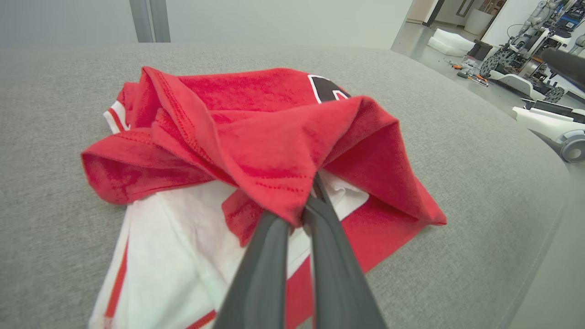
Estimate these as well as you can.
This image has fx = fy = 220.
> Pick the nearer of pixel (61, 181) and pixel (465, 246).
pixel (61, 181)
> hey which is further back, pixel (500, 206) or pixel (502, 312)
pixel (500, 206)
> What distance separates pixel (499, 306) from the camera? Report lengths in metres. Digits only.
0.155
